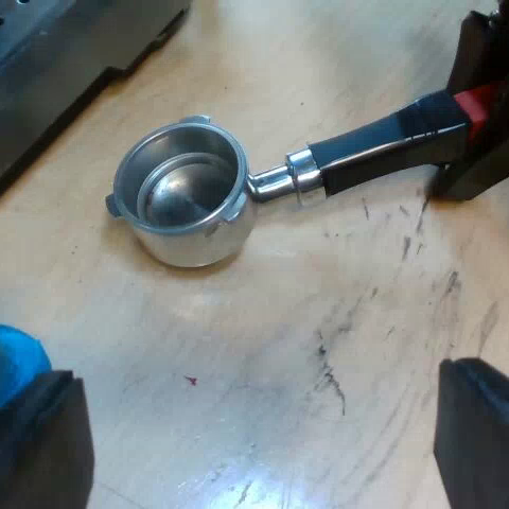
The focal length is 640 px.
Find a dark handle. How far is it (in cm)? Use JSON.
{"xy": [426, 133], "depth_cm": 27.9}
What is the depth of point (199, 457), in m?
0.262
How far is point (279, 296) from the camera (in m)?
0.300
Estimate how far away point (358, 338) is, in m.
0.294
